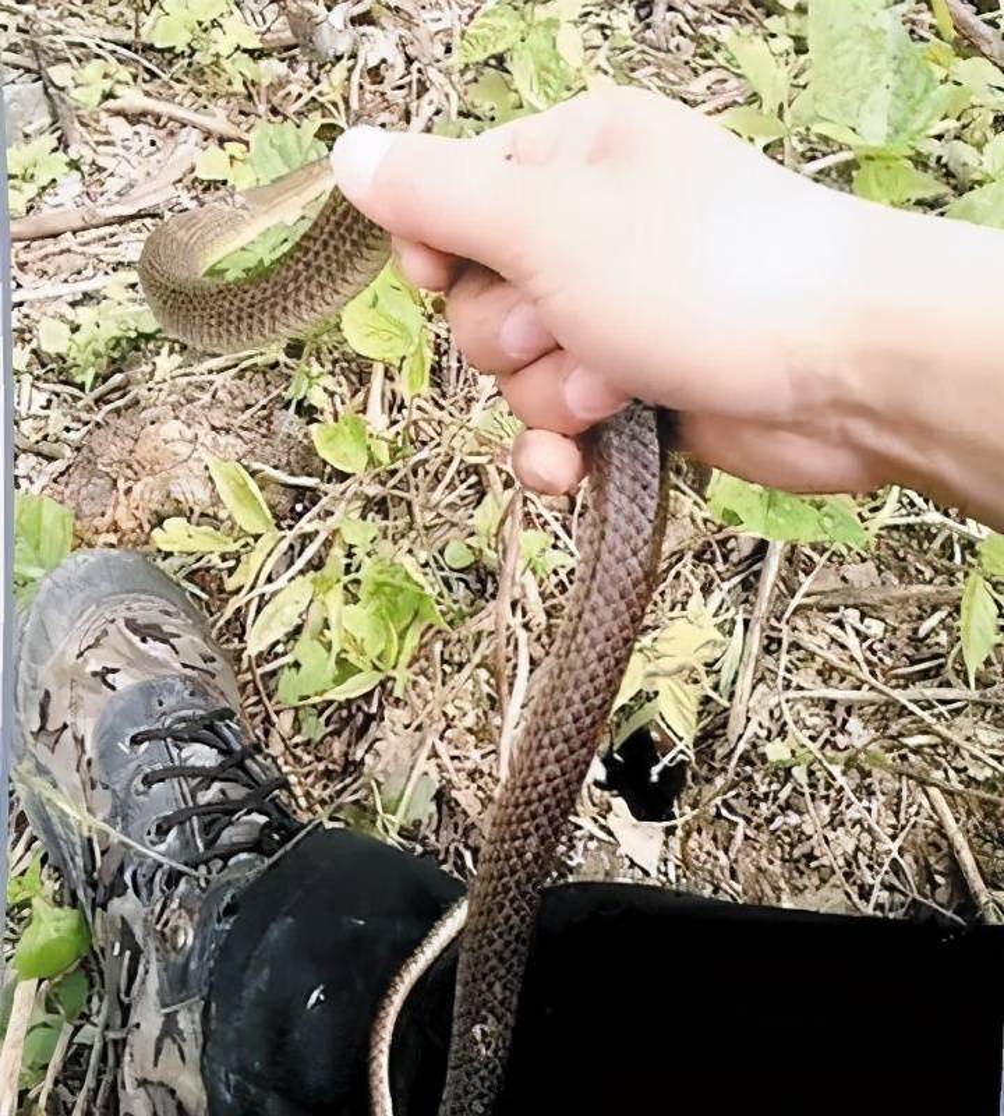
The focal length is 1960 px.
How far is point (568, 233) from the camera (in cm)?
87.7
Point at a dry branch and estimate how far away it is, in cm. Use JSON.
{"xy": [109, 209], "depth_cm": 109.5}
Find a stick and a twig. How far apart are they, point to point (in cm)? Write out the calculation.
Stick: pixel (753, 642), depth: about 108.6 cm
Twig: pixel (506, 592), depth: about 106.8 cm
Difference in the image plane: about 14.0 cm
Depth difference = 108.6 - 106.8 = 1.8 cm
Distance = sqrt(difference in the image plane^2 + depth difference^2) = sqrt(14.0^2 + 1.8^2) = 14.1 cm
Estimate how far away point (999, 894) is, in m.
1.057
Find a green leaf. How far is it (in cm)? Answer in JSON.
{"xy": [784, 514], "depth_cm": 107.0}
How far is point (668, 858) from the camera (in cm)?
106.8
